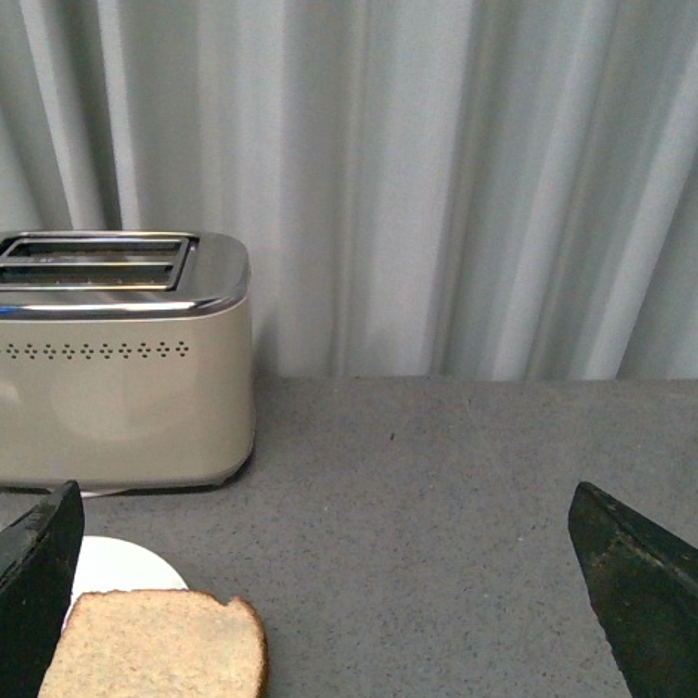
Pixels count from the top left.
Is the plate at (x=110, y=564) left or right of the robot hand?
left

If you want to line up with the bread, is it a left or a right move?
left

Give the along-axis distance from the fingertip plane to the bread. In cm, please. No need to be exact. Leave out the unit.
15

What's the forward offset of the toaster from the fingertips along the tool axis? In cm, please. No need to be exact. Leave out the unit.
29

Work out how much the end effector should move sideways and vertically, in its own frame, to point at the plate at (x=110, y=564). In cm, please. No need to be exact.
12 left, 27 down

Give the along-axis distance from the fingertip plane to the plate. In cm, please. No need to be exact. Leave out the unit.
22

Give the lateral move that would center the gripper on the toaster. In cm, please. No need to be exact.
13 left

